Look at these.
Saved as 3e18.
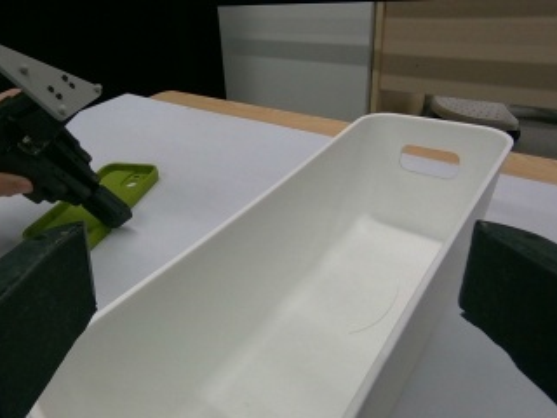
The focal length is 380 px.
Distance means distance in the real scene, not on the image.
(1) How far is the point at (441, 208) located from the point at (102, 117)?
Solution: about 560 mm
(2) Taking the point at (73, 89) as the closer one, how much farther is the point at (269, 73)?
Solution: about 1399 mm
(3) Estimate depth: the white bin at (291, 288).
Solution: about 264 mm
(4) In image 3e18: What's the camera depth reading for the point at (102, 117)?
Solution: about 625 mm
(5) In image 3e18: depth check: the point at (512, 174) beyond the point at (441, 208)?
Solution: yes
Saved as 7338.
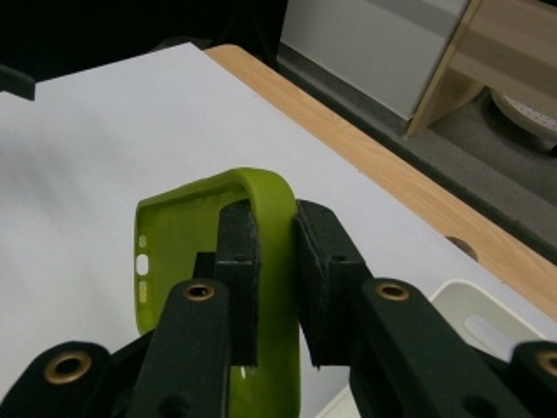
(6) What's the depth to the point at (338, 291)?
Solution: about 77 mm
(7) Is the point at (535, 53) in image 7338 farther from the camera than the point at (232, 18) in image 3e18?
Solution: no
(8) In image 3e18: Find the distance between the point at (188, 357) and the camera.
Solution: about 193 mm
